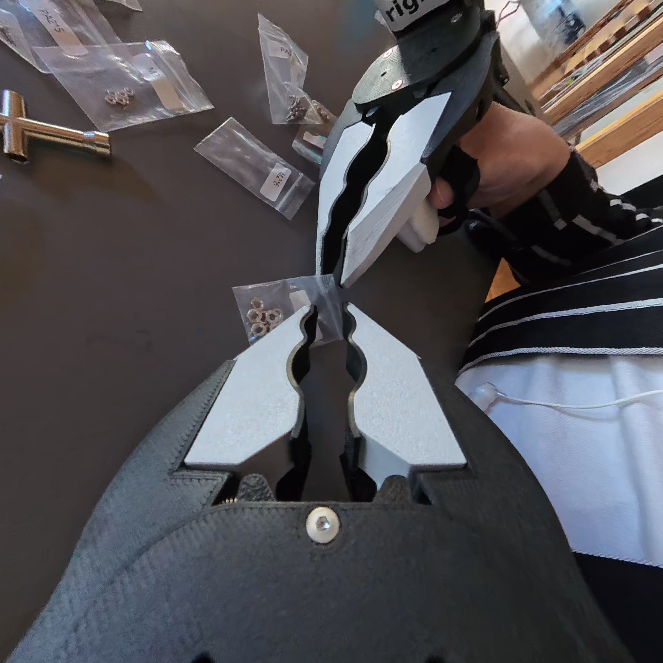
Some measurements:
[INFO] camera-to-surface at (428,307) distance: 8.6 in.
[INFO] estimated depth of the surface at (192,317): 5.0 in.
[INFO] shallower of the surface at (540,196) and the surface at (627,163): The surface at (540,196).
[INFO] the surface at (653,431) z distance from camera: 4.9 in.
